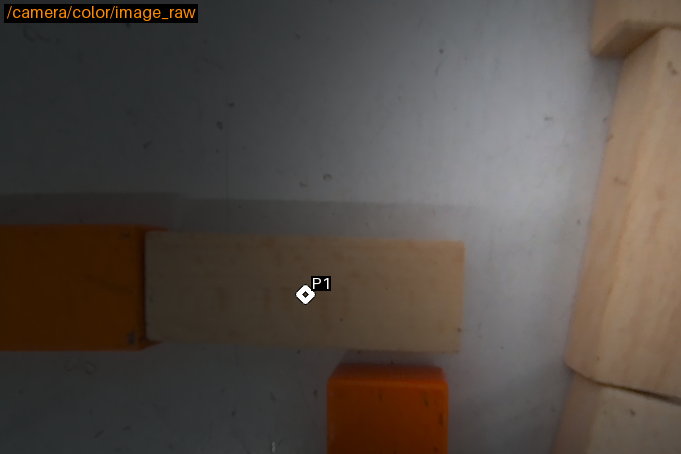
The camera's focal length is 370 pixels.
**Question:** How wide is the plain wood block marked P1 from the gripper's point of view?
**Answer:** 25 mm.

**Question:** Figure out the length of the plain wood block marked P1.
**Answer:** 76 mm.

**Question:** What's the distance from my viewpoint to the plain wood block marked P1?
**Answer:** 89 mm.

